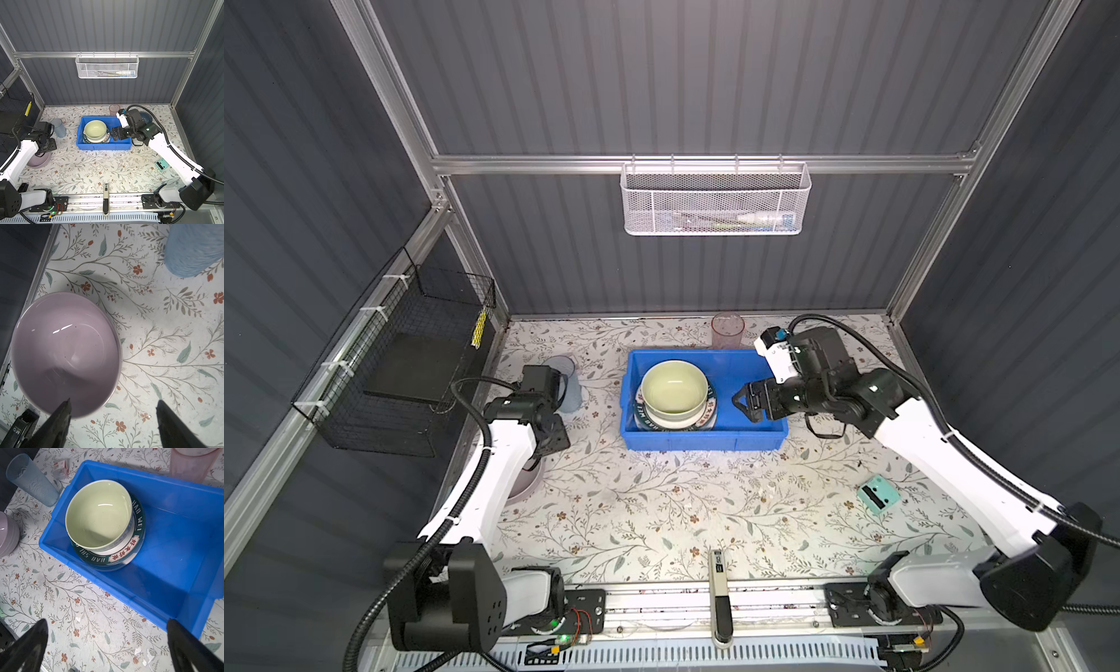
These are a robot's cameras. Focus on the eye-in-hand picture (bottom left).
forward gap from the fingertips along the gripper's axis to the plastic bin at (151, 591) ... 0.170 m.
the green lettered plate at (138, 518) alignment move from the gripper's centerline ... 0.077 m right, then 0.011 m up.
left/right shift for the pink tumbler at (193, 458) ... 0.141 m right.
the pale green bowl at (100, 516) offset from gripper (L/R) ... 0.018 m left.
